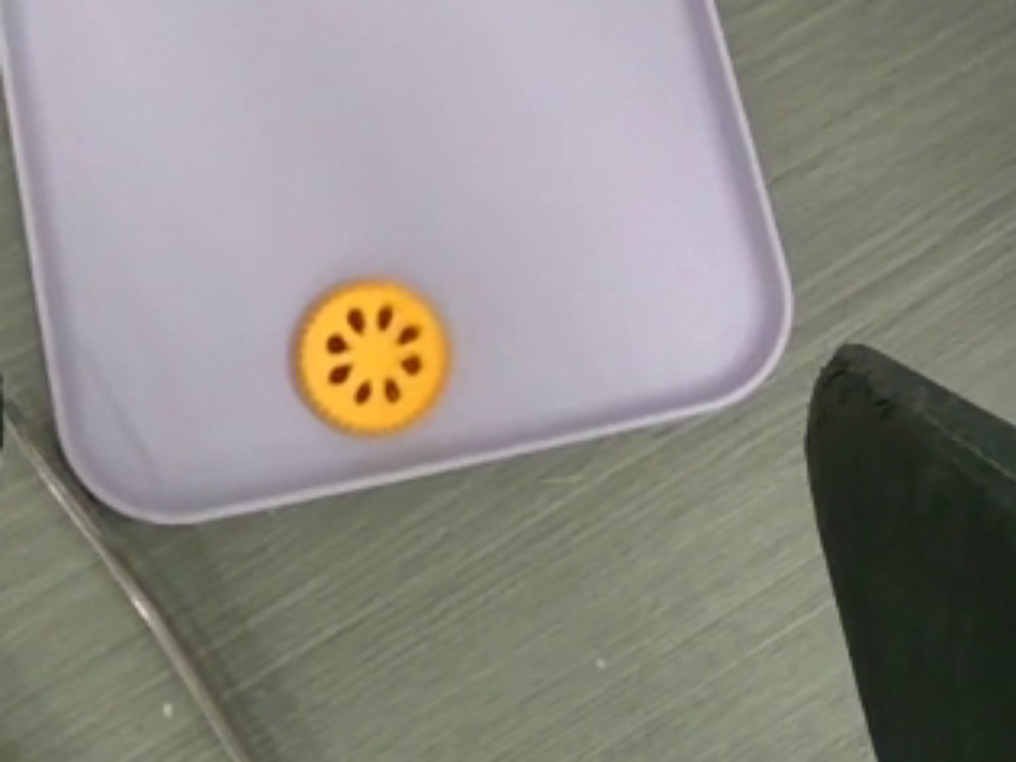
- lavender tray (x, y): x=361, y=33
- the orange slotted cookie - width: 2 inches.
